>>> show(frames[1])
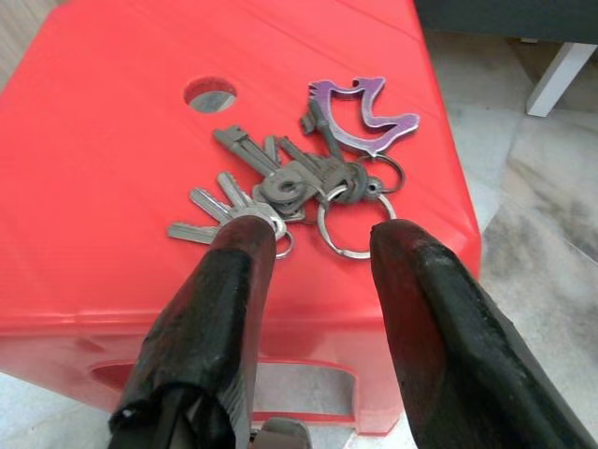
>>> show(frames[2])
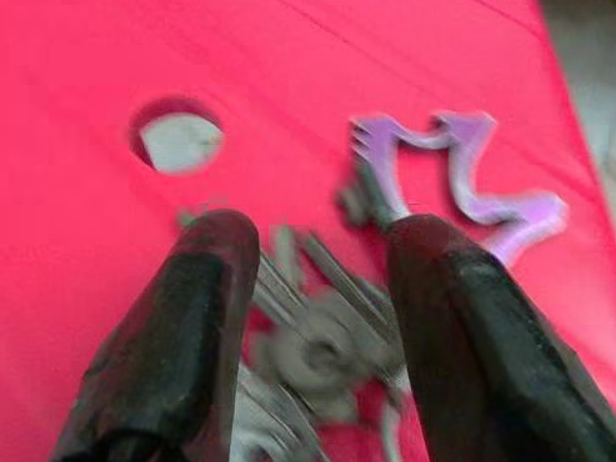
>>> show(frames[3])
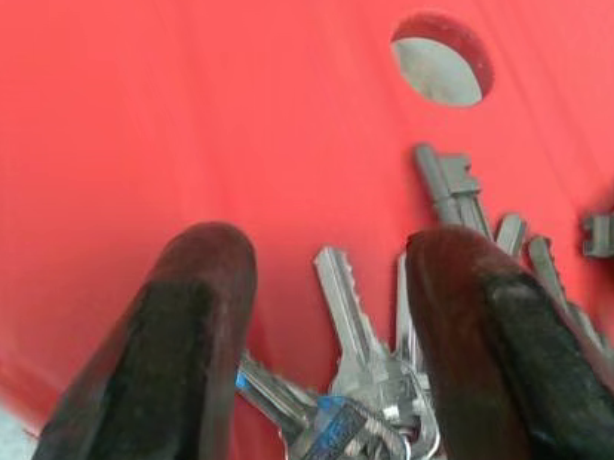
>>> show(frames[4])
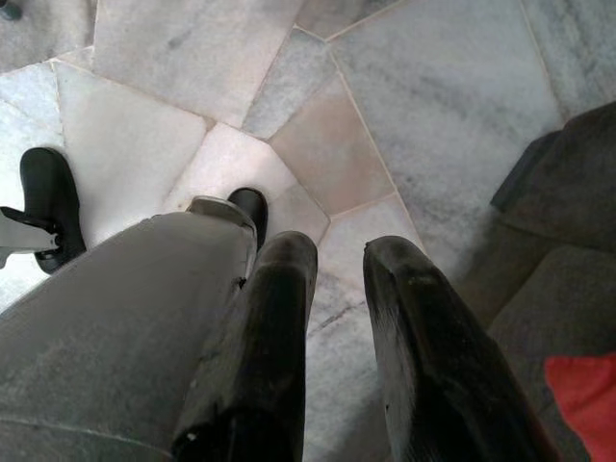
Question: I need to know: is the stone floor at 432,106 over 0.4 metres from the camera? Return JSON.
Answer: {"value": true}

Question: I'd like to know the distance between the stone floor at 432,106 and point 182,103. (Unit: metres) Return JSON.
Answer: {"value_m": 0.389}

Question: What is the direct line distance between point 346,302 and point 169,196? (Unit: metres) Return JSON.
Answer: {"value_m": 0.339}

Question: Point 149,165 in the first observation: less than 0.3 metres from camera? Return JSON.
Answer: {"value": true}

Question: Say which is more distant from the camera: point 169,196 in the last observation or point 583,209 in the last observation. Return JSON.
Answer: {"value": "point 169,196 in the last observation"}

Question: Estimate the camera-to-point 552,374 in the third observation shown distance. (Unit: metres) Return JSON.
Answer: {"value_m": 0.061}

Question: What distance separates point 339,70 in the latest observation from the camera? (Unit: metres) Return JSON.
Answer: {"value_m": 0.595}

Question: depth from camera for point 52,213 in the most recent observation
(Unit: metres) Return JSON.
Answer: {"value_m": 0.590}

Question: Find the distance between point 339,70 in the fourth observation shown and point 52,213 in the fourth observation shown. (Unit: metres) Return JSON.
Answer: {"value_m": 0.489}

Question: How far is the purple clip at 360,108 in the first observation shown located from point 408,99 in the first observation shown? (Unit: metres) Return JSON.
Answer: {"value_m": 0.025}

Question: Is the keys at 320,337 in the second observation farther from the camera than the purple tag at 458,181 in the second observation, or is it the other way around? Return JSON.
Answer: {"value": "purple tag"}

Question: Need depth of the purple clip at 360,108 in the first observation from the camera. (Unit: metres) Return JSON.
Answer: {"value_m": 0.191}

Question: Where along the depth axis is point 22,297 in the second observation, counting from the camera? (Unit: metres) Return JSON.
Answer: {"value_m": 0.127}

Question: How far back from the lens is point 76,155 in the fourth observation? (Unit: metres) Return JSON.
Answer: {"value_m": 0.591}

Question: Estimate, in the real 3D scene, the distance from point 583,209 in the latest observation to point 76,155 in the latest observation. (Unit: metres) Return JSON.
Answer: {"value_m": 0.681}

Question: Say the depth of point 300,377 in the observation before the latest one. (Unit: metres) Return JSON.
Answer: {"value_m": 0.123}

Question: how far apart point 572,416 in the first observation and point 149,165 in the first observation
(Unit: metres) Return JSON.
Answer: {"value_m": 0.177}

